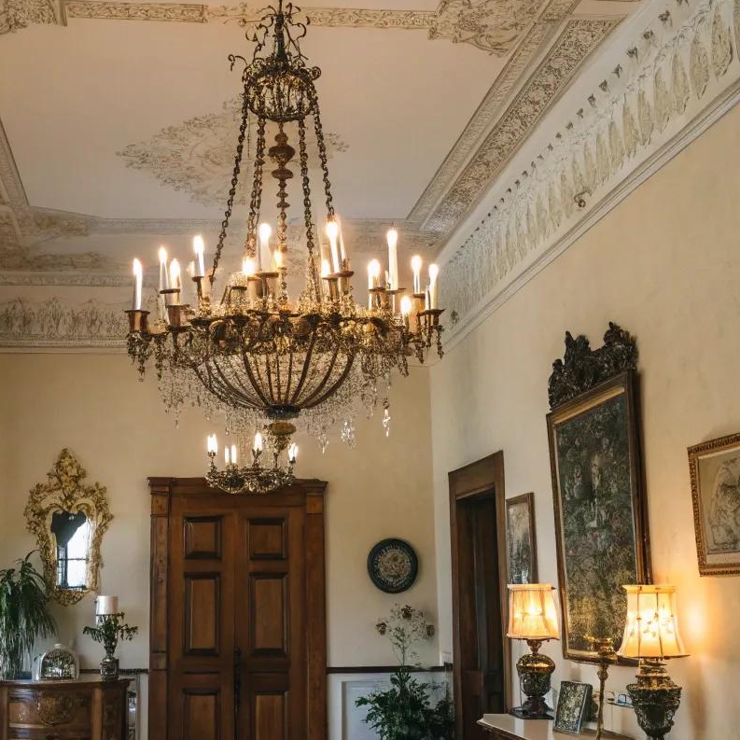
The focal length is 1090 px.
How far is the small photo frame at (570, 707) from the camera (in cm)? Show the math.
Edges: (577, 682), (567, 734)
True size ≈ 26.4 cm
Size in pixels = √((577 − 567)² + (734 − 682)²) = 53 px
Distance = focal length × true size ÷ size in pixels = 1090 × 26.4 ÷ 53 = 542.9 cm
